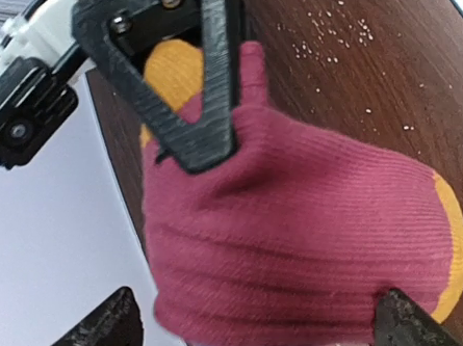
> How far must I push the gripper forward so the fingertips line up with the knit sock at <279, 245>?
0.006 m
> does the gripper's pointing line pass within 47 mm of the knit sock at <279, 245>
Yes
